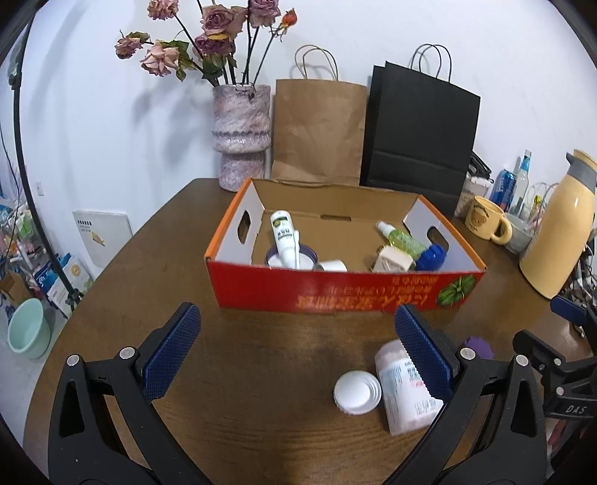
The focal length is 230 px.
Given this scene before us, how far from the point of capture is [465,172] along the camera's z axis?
41.9 centimetres

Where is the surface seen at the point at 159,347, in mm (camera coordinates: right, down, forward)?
(-49, 40, 65)

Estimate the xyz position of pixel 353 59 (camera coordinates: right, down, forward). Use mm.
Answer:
(131, -411, 405)

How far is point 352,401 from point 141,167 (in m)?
0.766

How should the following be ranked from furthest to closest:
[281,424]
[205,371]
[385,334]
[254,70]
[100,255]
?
[100,255]
[254,70]
[385,334]
[205,371]
[281,424]

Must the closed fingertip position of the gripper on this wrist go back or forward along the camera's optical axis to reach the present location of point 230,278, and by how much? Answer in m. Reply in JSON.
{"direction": "forward", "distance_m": 0.078}

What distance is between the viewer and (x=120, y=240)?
2.406 feet

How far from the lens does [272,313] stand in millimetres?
240

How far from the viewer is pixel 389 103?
14.74 inches

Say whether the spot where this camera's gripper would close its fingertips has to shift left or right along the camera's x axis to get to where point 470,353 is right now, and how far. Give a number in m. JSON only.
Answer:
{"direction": "right", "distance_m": 0.063}

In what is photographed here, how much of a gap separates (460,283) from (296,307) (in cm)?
19.6

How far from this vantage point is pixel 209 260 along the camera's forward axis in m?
0.199

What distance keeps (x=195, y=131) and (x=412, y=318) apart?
24.49 inches

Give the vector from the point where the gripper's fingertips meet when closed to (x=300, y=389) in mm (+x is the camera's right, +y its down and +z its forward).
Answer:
(3, 99, 39)

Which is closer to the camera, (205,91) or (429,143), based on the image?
(429,143)

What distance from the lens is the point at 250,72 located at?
0.437 m

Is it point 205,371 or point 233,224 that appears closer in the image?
point 205,371

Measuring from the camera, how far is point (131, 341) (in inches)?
7.04

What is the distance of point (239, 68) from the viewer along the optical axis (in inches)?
16.89

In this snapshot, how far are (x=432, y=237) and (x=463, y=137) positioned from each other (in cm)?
27.1

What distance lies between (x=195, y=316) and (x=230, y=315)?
143 millimetres

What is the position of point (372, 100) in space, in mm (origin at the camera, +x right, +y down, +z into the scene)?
(161, -290, 408)

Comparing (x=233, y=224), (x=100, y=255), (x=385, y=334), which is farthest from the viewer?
(x=100, y=255)

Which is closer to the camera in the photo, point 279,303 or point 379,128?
point 279,303

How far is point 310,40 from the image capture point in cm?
38.6

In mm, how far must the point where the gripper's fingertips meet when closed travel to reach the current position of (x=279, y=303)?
106

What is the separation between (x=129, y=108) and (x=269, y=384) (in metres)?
0.760
